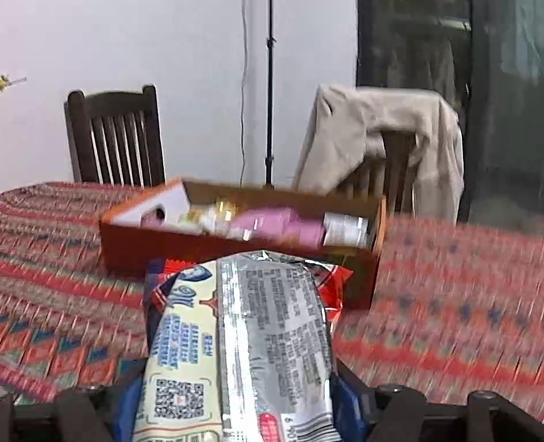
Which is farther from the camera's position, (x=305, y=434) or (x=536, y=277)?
(x=536, y=277)

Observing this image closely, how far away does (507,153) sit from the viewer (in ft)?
7.099

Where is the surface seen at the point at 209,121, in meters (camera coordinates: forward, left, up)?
(1.743, 0.255, 0.414)

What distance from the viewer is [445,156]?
1.261 meters

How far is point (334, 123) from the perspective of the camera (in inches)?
53.98

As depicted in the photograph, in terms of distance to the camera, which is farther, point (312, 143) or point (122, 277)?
point (312, 143)

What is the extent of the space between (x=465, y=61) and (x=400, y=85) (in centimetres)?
37.4

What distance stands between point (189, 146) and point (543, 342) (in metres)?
1.464

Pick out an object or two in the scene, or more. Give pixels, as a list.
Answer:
- box (234,247)

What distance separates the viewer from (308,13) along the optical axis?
6.037 feet

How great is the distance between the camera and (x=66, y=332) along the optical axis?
0.371 meters

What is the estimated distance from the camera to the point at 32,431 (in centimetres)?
7.5

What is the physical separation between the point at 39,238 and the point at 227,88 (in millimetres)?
1383

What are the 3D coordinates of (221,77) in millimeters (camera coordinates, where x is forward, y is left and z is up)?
(1782, 210, 625)

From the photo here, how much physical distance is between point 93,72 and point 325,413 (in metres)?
1.214

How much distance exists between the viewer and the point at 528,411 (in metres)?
0.277

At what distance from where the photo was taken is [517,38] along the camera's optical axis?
79.14 inches

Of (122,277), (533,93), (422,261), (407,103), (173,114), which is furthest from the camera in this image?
(533,93)
